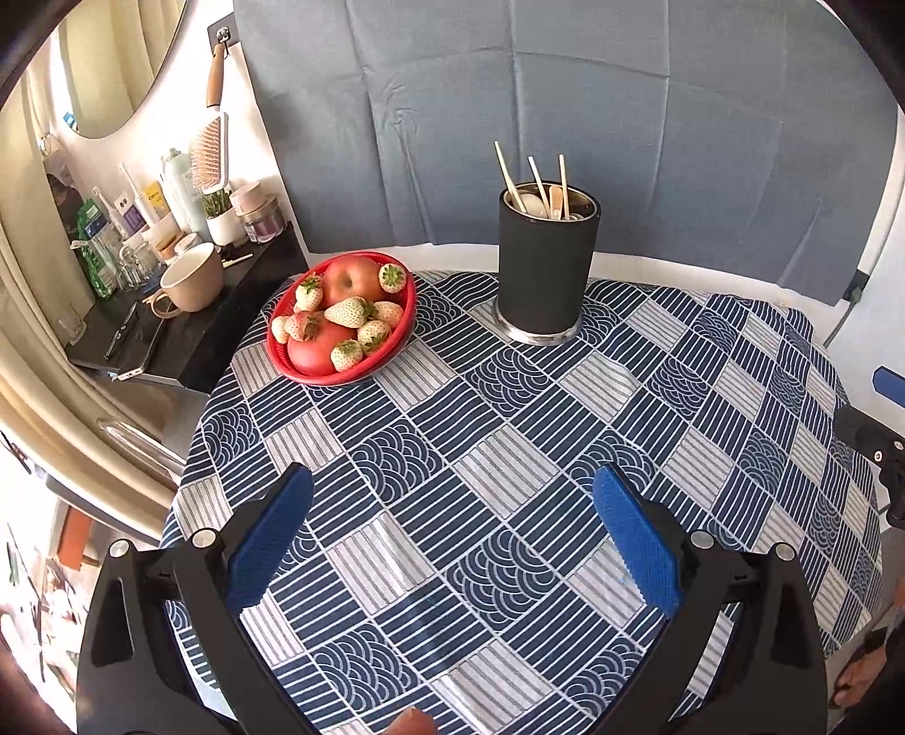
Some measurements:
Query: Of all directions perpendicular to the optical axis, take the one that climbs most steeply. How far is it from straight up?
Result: 52 degrees
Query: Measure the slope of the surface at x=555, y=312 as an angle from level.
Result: 88 degrees
